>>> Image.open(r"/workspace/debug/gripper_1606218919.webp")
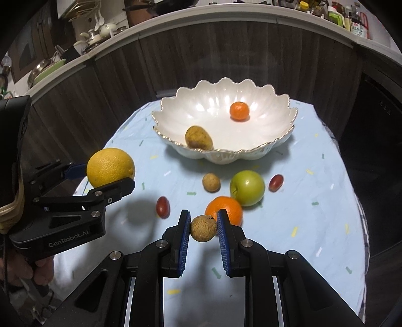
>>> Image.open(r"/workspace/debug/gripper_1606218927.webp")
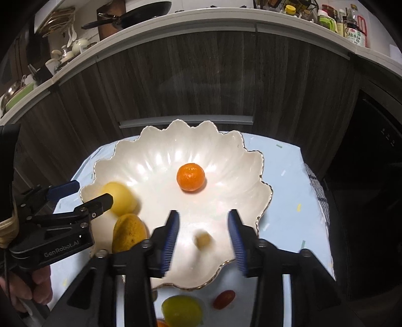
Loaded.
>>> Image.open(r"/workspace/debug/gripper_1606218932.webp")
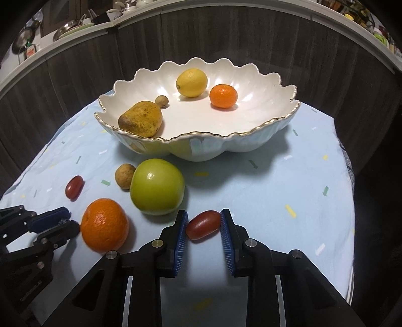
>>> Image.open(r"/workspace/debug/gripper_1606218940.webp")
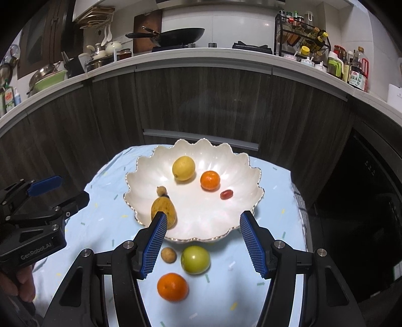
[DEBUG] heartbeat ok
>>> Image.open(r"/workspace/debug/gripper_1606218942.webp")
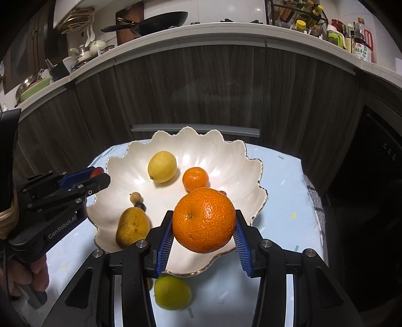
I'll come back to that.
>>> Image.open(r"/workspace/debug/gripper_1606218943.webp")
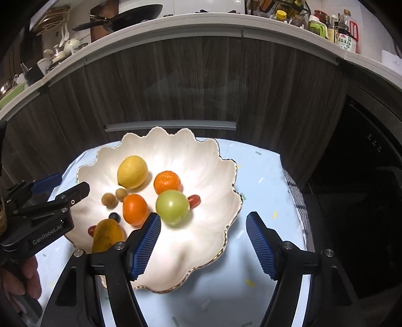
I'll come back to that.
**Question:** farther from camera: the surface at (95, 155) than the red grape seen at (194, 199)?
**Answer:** Yep.

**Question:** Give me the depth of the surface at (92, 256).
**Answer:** Approximately 6.2 cm.

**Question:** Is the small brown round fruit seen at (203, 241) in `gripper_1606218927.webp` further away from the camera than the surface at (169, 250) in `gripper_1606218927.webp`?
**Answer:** Yep.

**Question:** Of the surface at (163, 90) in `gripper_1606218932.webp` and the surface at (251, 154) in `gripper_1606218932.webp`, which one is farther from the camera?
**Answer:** The surface at (163, 90) in `gripper_1606218932.webp`.

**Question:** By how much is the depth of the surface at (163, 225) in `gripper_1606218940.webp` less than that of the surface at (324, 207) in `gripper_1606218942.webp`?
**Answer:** 48.2 cm.

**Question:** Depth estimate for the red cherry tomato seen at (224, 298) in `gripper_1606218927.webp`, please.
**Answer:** Approximately 13.4 cm.

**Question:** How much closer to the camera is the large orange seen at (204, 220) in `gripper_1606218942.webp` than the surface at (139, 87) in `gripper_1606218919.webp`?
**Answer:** 59.3 cm.

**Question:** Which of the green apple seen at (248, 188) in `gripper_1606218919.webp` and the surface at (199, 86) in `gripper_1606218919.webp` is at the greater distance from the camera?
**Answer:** The surface at (199, 86) in `gripper_1606218919.webp`.

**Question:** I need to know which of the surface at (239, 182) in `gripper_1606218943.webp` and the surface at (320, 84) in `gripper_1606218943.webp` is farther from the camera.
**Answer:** The surface at (320, 84) in `gripper_1606218943.webp`.

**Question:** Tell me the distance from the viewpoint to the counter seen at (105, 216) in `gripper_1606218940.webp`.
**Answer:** Approximately 29.0 cm.

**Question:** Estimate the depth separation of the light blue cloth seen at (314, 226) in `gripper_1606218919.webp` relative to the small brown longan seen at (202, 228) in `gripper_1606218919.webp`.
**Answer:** Approximately 6.1 cm.

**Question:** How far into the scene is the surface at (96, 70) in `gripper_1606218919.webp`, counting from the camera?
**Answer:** Approximately 59.6 cm.

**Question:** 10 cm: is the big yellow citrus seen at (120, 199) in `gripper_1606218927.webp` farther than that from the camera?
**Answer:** Yep.

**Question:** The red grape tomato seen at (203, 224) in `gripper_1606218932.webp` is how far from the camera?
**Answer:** Approximately 11.2 cm.

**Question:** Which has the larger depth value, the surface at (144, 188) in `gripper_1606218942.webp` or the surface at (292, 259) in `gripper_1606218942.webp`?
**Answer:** The surface at (144, 188) in `gripper_1606218942.webp`.

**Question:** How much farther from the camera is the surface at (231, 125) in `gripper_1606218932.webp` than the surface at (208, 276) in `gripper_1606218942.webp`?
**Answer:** 3.4 cm.

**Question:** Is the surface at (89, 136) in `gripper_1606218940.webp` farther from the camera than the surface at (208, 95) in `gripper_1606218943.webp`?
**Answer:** Yep.

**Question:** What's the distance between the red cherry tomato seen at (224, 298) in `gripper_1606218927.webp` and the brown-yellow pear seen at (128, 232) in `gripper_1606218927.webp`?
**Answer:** Approximately 14.2 cm.

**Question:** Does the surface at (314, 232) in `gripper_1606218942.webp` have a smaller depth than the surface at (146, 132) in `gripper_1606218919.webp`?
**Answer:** Yep.

